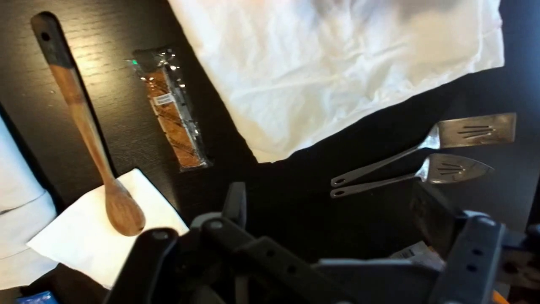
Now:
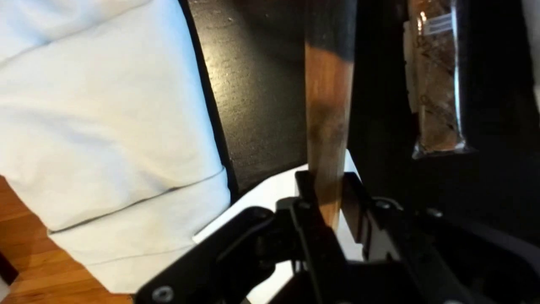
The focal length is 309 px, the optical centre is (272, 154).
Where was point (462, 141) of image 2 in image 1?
[202, 161]
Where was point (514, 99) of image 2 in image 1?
[229, 133]
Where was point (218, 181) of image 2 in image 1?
[41, 201]
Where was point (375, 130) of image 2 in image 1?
[151, 156]
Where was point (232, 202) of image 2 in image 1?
[58, 213]
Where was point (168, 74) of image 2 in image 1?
out of view
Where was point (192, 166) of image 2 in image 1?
[16, 194]
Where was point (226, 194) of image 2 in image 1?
[51, 208]
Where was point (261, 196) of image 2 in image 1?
[81, 206]
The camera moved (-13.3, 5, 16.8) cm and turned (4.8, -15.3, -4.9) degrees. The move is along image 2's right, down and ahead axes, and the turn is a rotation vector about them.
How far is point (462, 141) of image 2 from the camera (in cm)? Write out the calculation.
Same point in image 1: (202, 161)
Lens distortion: small
With the camera's turn undone = (202, 161) rotated by (-4.8, 15.3, 4.9) degrees = (284, 184)
Parallax in x = 284 − 462 = -178 px
Pixels from centre = 284 − 272 = 12 px
Depth = (focal length × move right − pixels from centre × move ahead) ÷ parallax = (309 × (-13.3) − 12 × 16.8) ÷ (-178) = (-4109.7 − 201.6) ÷ (-178) = -4311.3 ÷ (-178) = 24.2 cm
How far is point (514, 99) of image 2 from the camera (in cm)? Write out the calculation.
Same point in image 1: (229, 133)
Lens distortion: small
With the camera's turn undone = (229, 133) rotated by (-4.8, 15.3, 4.9) degrees = (313, 159)
Parallax in x = 313 − 514 = -201 px
Pixels from centre = 313 − 272 = 41 px
Depth = (focal length × move right − pixels from centre × move ahead) ÷ parallax = (309 × (-13.3) − 41 × 16.8) ÷ (-201) = (-4109.7 − 688.8) ÷ (-201) = -4798.5 ÷ (-201) = 23.9 cm
